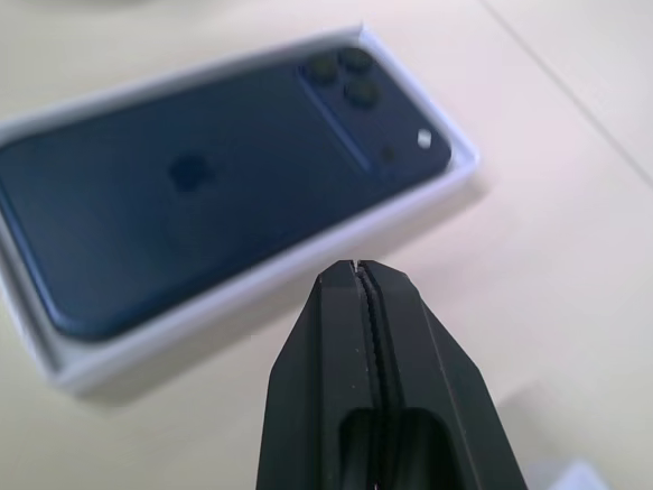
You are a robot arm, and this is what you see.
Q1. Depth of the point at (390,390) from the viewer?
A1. 61 mm

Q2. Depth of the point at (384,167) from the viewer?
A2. 177 mm

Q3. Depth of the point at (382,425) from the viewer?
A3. 61 mm

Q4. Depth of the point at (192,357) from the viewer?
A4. 131 mm

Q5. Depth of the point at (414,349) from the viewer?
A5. 66 mm

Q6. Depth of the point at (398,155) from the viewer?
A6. 182 mm

